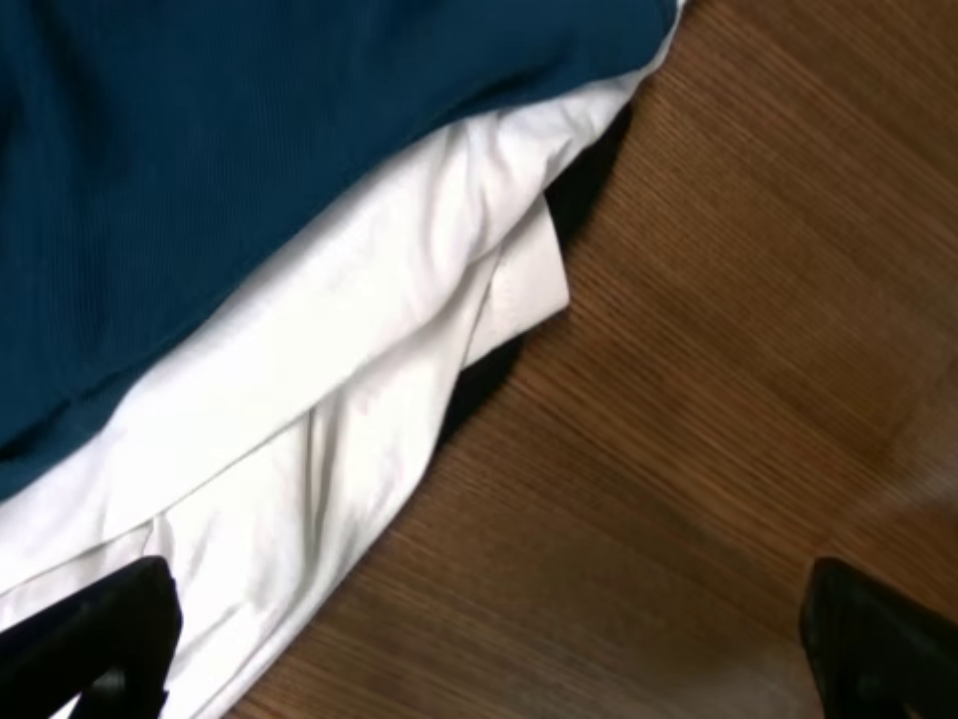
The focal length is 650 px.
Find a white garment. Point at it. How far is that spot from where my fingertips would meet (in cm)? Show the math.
Where the fingertips would meet: pixel (489, 591), depth ≈ 9.5 cm
White garment: pixel (244, 476), depth ≈ 16.4 cm
Ahead = object depth - fingertip depth = 16.4 - 9.5 = 6.9 cm
Right of the fingertips ≈ -6.3 cm
Down from the fingertips ≈ -0.5 cm
Distance = √(ahead² + right² + down²) = √(6.9² + (-6.3)² + (-0.5)²) = 9.4 cm
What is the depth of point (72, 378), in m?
0.153
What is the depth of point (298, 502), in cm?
16.8
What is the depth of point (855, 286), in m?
0.216
